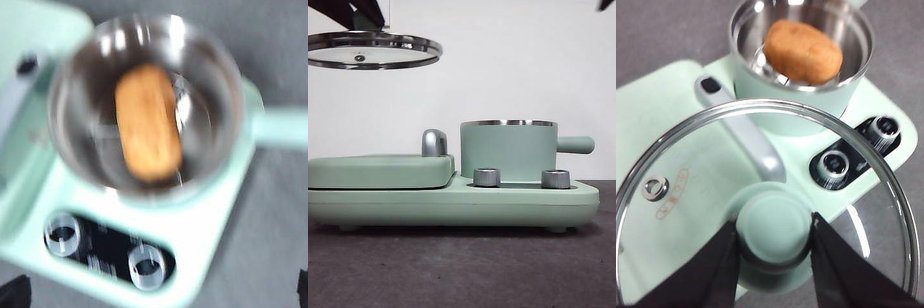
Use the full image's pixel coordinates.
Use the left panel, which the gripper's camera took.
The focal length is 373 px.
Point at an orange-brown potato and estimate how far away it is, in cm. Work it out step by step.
Pixel: (148, 122)
Opposite edges: (139, 66), (156, 181)
Apparent size = sqrt((156 - 139)^2 + (181 - 66)^2) = 116 px
Physical size ≈ 9.7 cm
Distance from the camera = focal length * physical size / apparent size = 373 * 9.7 / 116 = 31.2 cm
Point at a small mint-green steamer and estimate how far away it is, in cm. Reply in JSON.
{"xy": [182, 235], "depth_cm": 35.9}
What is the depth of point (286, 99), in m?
0.430
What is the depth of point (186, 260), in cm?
35.5
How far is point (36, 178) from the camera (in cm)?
36.4
